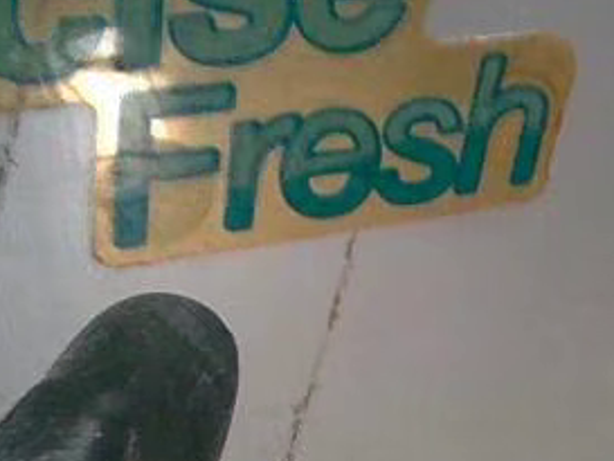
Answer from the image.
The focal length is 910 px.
point (547,10) depth from viewpoint	20.0 cm
measured depth of point (336,423)	23.3 cm
point (140,248) distance from viewpoint	19.4 cm
depth of point (534,446)	26.5 cm
camera-to-point (446,102) distance	20.2 cm
